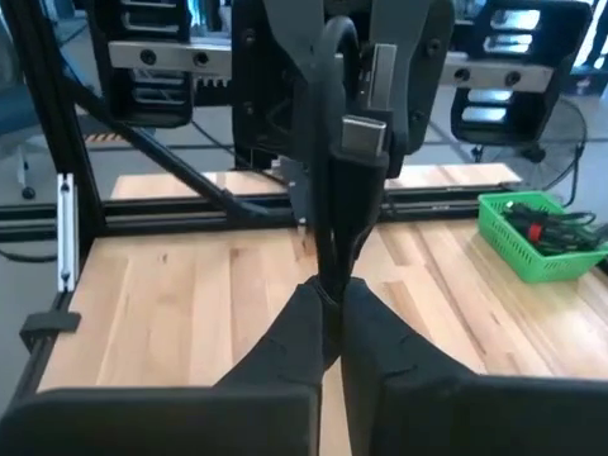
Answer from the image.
Operator: distance from camera to the point at (522,355) (mm)? Tell me briefly.
Robot: Approximately 474 millimetres.
Operator: I need the actual distance from the point at (478,265) to the silver plug at (361,133), not the on-screen one. Give it in mm. Answer in a sentence.
Robot: It's about 559 millimetres.
Operator: The point at (478,265): less than 1000 millimetres from camera?
Robot: Yes
Operator: What is the direct line distance between the point at (545,283) and the point at (576,22) (mm)? Answer in a sentence.
Robot: It's about 502 millimetres.
Operator: Looking at this photo, what's the depth of the silver plug at (361,133) (mm)? Tell me briefly.
Robot: 95 millimetres, roughly.
Operator: What depth would a depth sensor at the camera report for the point at (576,22) (mm)? Answer in a sentence.
Robot: That's 155 millimetres.
Operator: depth from camera for the point at (94,208)
Give it in mm. Tell me briefly.
Robot: Estimated at 570 millimetres.
